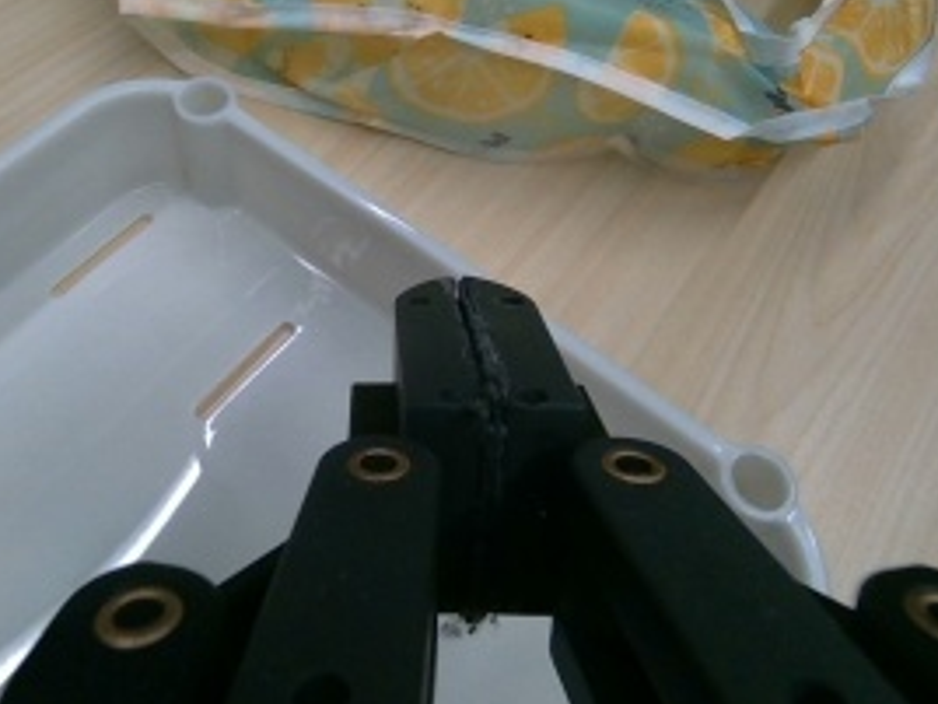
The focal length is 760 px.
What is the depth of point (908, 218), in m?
0.247
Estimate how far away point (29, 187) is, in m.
0.193
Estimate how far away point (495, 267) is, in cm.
22.7
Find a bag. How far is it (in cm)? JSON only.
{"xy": [491, 15], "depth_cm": 21.6}
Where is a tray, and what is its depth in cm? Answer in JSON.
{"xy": [1, 204], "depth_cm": 18.9}
